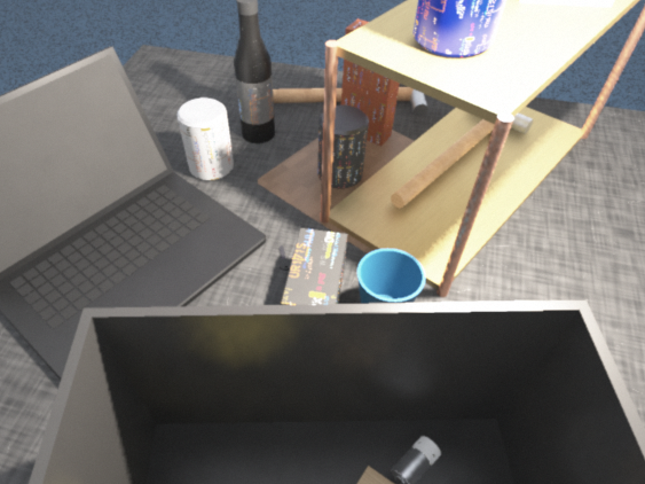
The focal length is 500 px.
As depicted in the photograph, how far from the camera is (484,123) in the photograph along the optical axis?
0.878 metres

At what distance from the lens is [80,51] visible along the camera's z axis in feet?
8.049

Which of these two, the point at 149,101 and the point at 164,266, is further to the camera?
the point at 149,101

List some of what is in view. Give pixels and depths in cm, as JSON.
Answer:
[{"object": "box", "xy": [316, 268], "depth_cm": 61.5}]

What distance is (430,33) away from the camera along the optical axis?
0.536 metres

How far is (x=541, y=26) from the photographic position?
1.954ft

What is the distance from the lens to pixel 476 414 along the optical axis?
1.798 feet

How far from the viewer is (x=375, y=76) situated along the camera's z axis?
80.8 centimetres

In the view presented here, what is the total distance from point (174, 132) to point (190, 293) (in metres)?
0.379

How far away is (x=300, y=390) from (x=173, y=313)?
16.9 cm

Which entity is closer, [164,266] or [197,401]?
[197,401]

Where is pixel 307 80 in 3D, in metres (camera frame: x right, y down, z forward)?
(-0.031, -0.324, 1.029)

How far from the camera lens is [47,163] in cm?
67.6

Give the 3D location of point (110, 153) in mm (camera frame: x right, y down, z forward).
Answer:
(-315, -131, 736)

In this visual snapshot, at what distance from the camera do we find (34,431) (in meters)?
0.533

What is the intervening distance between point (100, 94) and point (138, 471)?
51.5 cm

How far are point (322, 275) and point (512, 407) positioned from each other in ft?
0.831
